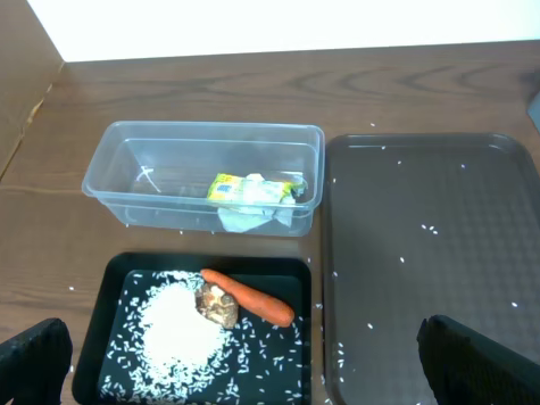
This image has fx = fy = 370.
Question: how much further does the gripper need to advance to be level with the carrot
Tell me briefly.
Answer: The carrot: 28.8 cm.

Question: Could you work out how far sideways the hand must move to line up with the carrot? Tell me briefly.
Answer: Around 1.1 cm to the right.

